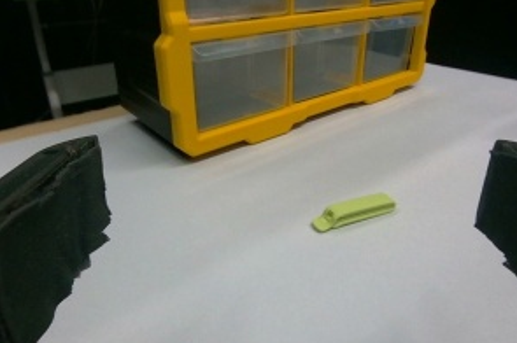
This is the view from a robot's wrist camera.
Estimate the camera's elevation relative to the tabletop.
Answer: 0.166 m
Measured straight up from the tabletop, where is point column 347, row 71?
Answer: 0.046 m
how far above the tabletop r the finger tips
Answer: 0.112 m
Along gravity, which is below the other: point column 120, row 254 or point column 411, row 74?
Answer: Point column 120, row 254
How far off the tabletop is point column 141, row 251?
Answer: 0.000 m
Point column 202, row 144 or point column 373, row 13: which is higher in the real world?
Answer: Point column 373, row 13
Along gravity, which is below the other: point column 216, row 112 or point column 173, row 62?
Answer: Point column 216, row 112
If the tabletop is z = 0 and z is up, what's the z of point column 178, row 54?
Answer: 0.101 m
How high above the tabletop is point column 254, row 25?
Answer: 0.115 m
